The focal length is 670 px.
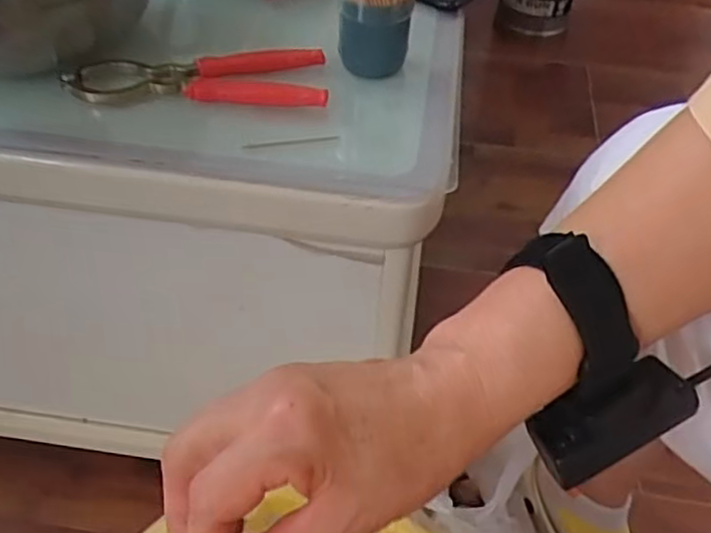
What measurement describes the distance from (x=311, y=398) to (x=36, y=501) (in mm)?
615

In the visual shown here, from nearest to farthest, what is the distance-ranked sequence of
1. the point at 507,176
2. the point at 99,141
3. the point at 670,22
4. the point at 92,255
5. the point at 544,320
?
the point at 544,320, the point at 99,141, the point at 92,255, the point at 507,176, the point at 670,22

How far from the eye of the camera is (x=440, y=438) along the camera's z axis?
25.5cm

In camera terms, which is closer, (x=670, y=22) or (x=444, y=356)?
(x=444, y=356)

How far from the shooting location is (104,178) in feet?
1.292

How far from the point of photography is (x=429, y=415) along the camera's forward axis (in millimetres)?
255

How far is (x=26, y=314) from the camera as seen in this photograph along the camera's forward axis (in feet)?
2.303

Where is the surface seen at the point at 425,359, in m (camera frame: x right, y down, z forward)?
(0.029, 0.038, 0.275)

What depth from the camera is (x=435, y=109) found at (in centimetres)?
42.9

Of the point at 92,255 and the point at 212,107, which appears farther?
the point at 92,255

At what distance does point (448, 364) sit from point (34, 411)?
1.731 feet

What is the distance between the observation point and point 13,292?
689mm

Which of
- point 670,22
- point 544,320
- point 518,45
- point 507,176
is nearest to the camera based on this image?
point 544,320

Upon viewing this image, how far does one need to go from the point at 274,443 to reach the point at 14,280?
1.801ft

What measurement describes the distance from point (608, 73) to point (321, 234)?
1024mm

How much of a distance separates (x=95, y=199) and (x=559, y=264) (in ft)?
0.918

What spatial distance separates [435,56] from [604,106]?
0.868 metres

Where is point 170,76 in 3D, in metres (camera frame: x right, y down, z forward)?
(-0.118, -0.122, 0.429)

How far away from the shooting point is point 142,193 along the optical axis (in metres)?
0.398

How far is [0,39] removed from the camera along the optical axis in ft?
1.302

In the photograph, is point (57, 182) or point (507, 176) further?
point (507, 176)

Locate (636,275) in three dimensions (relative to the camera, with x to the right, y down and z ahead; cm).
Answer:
(11.5, 0.3, 27.4)

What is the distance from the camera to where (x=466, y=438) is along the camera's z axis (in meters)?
0.259
